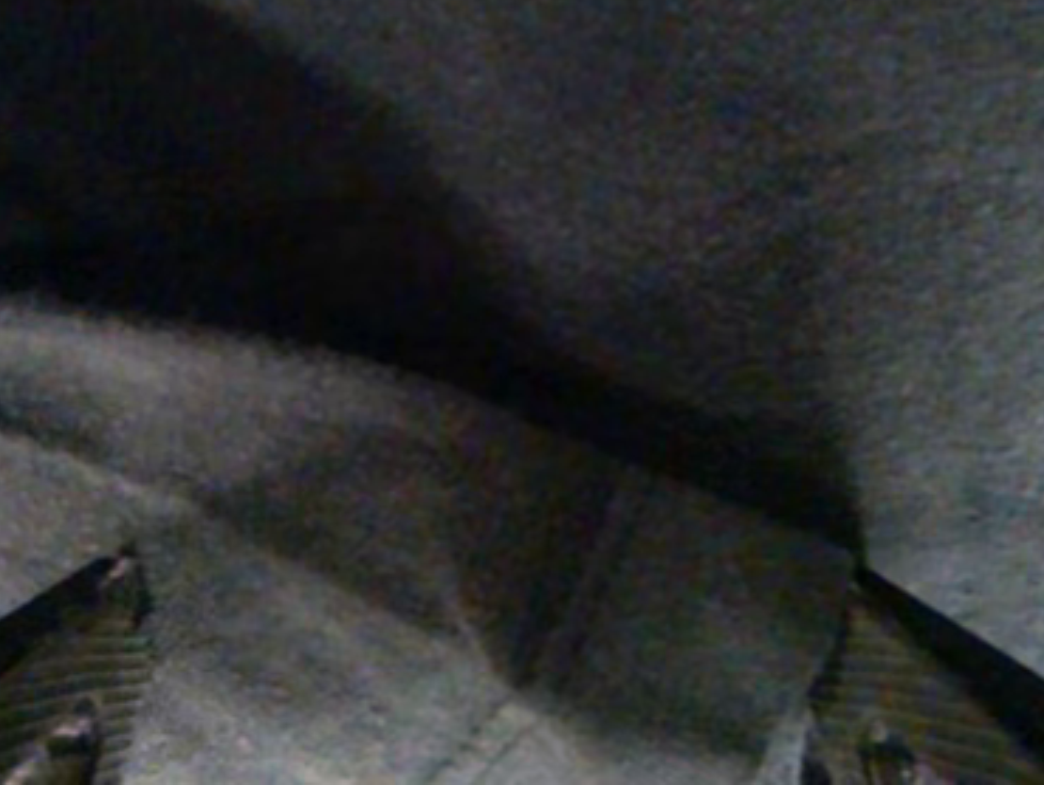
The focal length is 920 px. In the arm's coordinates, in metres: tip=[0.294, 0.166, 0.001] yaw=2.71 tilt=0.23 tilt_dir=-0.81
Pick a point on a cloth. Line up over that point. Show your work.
Cloth: at (819, 148)
Going straight down, the gripper lands at: (475, 609)
Error right in the picture ≈ 0.029 m
Error up in the picture ≈ 0.047 m
Picture right, in the arm's axes = (cos(yaw), sin(yaw)) = (cos(2.71), sin(2.71)) = (-0.908, 0.418)
Picture up, in the arm's axes = (-sin(yaw), cos(yaw)) = (-0.418, -0.908)
Move = error right × picture right + error up × picture up = 0.029 × (-0.908, 0.418) + 0.047 × (-0.418, -0.908) = (-0.046, -0.031) m
Goal = tip + move = (0.294, 0.166) + (-0.046, -0.031) = (0.248, 0.135) m
Length of the move = √((-0.046)² + (-0.031)²) = 0.055 m
Lined up before moving (within 0.02 m)? 0.055 ≥ 0.02, so no
